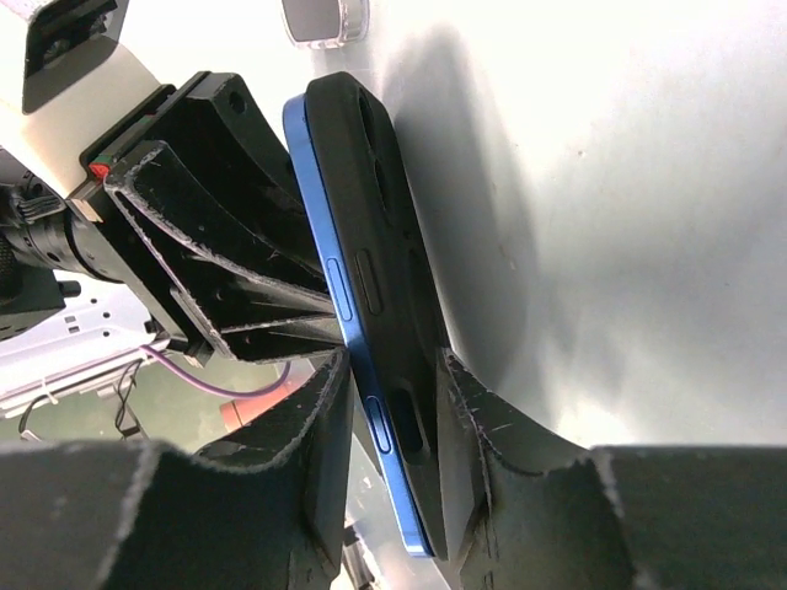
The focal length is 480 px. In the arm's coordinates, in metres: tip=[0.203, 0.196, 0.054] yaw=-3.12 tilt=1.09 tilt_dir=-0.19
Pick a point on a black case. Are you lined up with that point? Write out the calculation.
Black case: pixel (394, 221)
Where the gripper would land if lowered vertically: (395, 352)
Error right in the picture ≈ -0.025 m
Error up in the picture ≈ 0.030 m
Picture right, in the arm's axes = (cos(yaw), sin(yaw)) = (cos(-3.12), sin(-3.12)) = (-1.000, -0.022)
Picture up, in the arm's axes = (-sin(yaw), cos(yaw)) = (0.022, -1.000)
Move = error right * picture right + error up * picture up = -0.025 * (-1.000, -0.022) + 0.030 * (0.022, -1.000) = (0.026, -0.029) m
New position = tip + move = (0.203, 0.196) + (0.026, -0.029) = (0.229, 0.167) m
Distance to move = sqrt(0.026^2 + (-0.029)^2) = 0.039 m
Lined up (within 0.02 m)? 0.039 >= 0.02, so no
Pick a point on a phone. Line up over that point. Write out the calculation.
Phone: pixel (347, 289)
Where the gripper would land if lowered vertically: (395, 352)
Error right in the picture ≈ -0.014 m
Error up in the picture ≈ 0.019 m
Picture right, in the arm's axes = (cos(yaw), sin(yaw)) = (cos(-3.12), sin(-3.12)) = (-1.000, -0.022)
Picture up, in the arm's axes = (-sin(yaw), cos(yaw)) = (0.022, -1.000)
Move = error right * picture right + error up * picture up = -0.014 * (-1.000, -0.022) + 0.019 * (0.022, -1.000) = (0.014, -0.019) m
New position = tip + move = (0.203, 0.196) + (0.014, -0.019) = (0.217, 0.177) m
Distance to move = sqrt(0.014^2 + (-0.019)^2) = 0.024 m
Lined up already (within 0.02 m)? 0.024 >= 0.02, so no
